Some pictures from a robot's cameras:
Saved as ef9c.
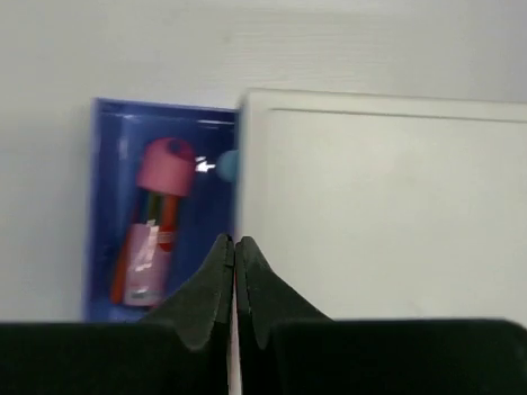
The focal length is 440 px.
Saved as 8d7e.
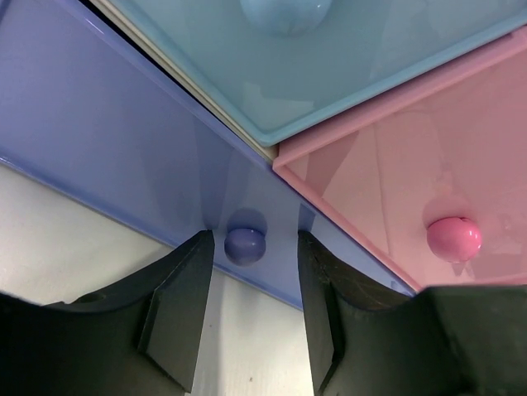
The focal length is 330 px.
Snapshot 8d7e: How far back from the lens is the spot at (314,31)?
about 7.5 centimeters
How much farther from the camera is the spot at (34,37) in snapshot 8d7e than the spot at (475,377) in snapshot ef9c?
4.4 centimeters
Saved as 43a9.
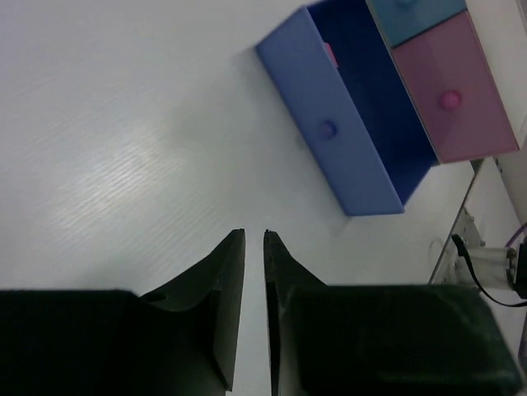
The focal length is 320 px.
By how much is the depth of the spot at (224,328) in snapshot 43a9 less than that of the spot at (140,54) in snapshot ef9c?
26.5 centimeters
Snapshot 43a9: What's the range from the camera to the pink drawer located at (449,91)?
about 34.1 centimeters
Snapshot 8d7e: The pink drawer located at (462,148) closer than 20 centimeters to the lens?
yes
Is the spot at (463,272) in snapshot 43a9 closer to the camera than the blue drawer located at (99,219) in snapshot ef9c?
no
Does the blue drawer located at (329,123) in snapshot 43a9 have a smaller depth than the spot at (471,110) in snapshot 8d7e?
no
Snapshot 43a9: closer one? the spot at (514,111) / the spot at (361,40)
the spot at (514,111)
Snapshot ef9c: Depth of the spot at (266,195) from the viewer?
about 22.0 centimeters
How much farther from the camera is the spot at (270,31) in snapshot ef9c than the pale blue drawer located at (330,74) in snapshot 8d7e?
27.9 centimeters
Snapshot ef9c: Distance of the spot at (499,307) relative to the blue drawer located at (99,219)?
about 26.6 centimeters
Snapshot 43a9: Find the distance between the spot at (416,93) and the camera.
about 36.3 centimeters
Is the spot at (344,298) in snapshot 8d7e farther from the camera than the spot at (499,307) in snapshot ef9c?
no
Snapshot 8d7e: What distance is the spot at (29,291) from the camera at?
about 11.1 centimeters
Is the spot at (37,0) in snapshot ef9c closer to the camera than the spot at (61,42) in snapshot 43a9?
no
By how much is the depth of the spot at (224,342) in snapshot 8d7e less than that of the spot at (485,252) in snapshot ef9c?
6.7 centimeters
